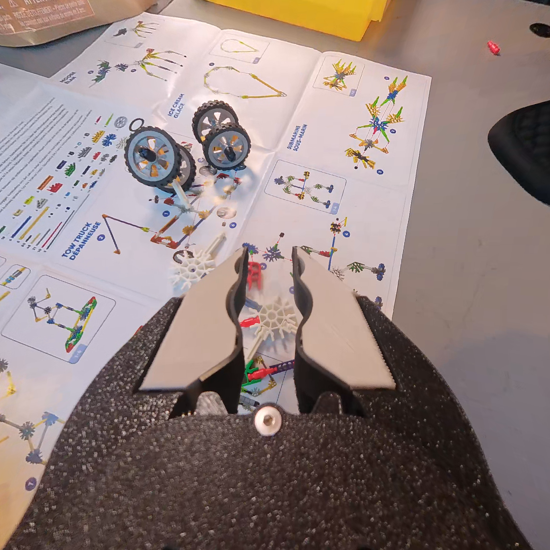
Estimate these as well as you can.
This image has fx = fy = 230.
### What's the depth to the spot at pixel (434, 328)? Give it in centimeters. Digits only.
18.5

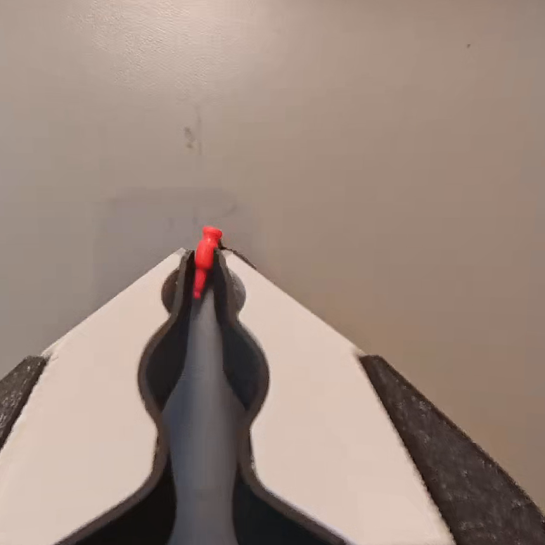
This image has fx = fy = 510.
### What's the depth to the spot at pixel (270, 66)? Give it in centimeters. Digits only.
16.7

